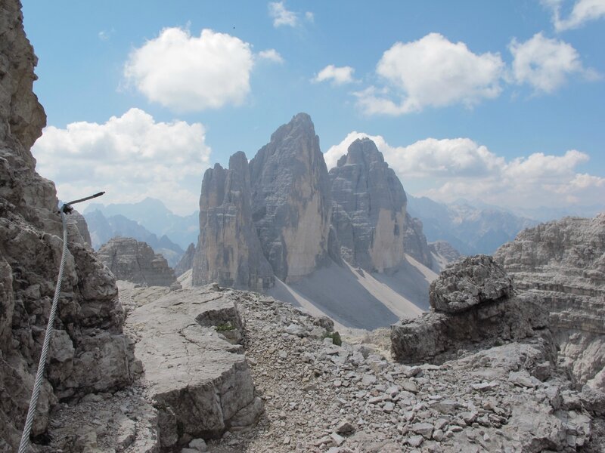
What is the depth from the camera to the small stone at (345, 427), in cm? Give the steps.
Opposite edges: (335, 429), (355, 429)
True size across the view ≈ 35.2 cm
Size in pixels = 355 − 335 = 20 px
Focal length ≈ 430 px
Depth = focal length × true size / size in pixels = 430 × 35.2 / 20 = 756.8 cm
